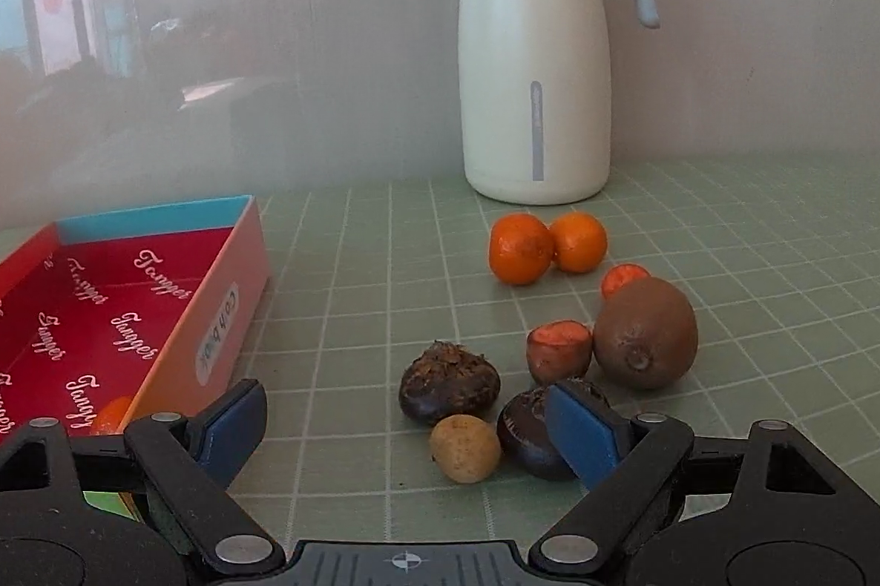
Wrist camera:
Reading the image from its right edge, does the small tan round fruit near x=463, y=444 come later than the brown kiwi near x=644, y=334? yes
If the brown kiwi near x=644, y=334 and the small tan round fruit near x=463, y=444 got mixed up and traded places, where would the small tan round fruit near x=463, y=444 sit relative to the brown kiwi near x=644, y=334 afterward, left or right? right
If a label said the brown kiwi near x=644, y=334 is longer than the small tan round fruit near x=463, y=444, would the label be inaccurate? no
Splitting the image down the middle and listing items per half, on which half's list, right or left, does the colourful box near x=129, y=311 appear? left
